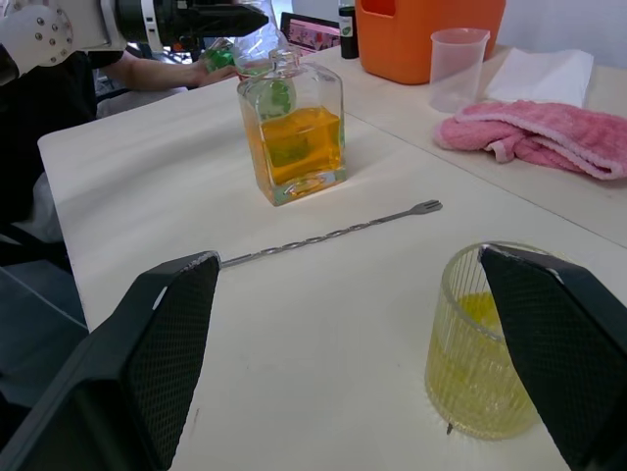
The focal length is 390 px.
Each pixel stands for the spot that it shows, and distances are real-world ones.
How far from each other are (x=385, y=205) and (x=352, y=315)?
14.1 centimetres

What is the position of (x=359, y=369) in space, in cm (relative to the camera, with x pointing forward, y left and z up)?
(25.7, -3.0, -9.1)

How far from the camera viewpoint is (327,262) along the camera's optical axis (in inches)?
13.14

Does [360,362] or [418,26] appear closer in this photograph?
[360,362]

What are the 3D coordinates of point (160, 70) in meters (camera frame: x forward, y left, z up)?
(0.940, 0.374, 0.394)

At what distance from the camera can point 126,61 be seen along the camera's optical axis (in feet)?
3.099

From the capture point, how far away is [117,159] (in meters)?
0.506

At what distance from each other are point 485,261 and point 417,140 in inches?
15.97

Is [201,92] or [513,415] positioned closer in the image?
[513,415]

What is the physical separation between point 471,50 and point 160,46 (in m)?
0.375

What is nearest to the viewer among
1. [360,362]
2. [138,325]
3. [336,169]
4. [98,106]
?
[138,325]

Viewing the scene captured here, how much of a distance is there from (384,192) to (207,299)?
1.100 ft

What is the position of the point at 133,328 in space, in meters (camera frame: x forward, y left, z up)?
(0.062, 0.029, -0.015)

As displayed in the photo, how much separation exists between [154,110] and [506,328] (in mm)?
653

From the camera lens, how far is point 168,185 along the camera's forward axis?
0.447 meters

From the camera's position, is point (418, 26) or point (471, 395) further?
point (418, 26)

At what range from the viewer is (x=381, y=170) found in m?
0.438

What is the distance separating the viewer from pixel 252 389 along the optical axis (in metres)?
0.251

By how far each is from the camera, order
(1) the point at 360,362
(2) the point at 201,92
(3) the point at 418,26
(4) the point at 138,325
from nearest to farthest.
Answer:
1. (4) the point at 138,325
2. (1) the point at 360,362
3. (3) the point at 418,26
4. (2) the point at 201,92

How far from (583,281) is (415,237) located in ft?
0.919

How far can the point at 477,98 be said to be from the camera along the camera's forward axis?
0.556 metres

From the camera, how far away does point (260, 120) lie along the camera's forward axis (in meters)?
0.348

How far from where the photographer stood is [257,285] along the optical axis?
1.050ft
